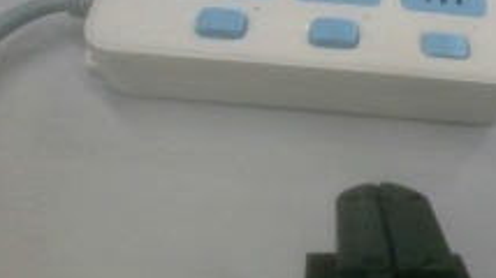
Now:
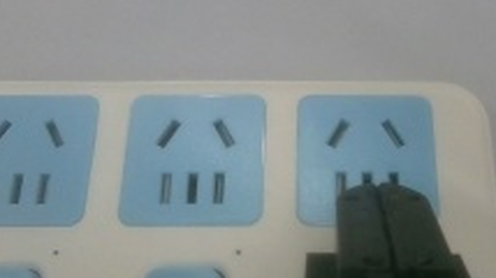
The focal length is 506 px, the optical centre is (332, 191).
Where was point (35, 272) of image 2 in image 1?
[244, 15]
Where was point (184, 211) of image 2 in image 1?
out of view
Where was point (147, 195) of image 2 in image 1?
out of view
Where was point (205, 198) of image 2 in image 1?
out of view
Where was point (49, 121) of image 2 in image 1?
out of view
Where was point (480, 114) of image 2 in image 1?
out of view
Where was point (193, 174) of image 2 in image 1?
out of view
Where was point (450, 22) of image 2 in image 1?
out of view
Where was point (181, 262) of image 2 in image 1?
[333, 19]
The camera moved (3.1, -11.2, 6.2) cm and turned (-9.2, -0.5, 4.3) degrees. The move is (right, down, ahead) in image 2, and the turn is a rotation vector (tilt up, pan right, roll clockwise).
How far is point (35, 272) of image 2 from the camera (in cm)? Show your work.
Match in image 1: (244, 15)
Lens distortion: small
With the camera's turn undone = (244, 15) rotated by (9.2, 0.5, -4.3) degrees = (225, -74)
Disparity in y = -74 - 272 = -346 px
Pixels from centre = -74 - 191 = -265 px
Depth = (focal length * move down - pixels from centre * move ahead) / disparity = (506 * (-11.2) - (-265) * 6.2) / (-346) = (-5667.2 - (-1643)) / (-346) = -4024.2 / (-346) = 11.6 cm
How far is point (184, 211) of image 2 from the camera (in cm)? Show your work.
Match in image 1: out of view, so can't triangulate
Estimated depth: about 12.0 cm
